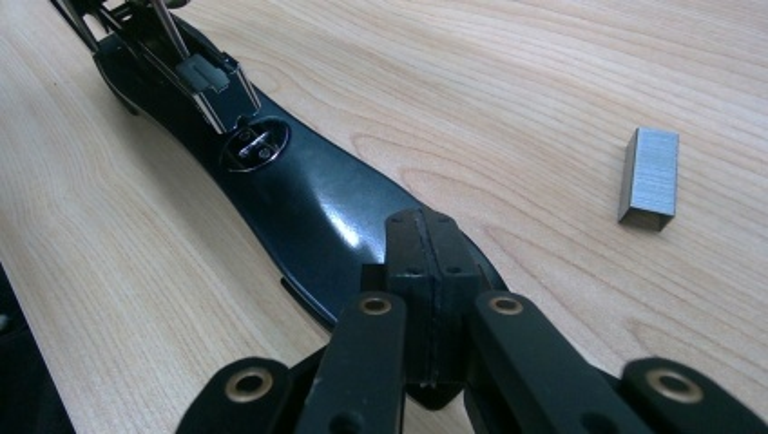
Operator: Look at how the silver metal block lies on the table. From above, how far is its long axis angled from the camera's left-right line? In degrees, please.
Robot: about 69 degrees
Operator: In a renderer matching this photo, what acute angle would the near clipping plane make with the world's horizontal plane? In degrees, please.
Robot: about 33 degrees
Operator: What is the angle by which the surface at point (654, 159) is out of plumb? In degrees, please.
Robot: about 88 degrees
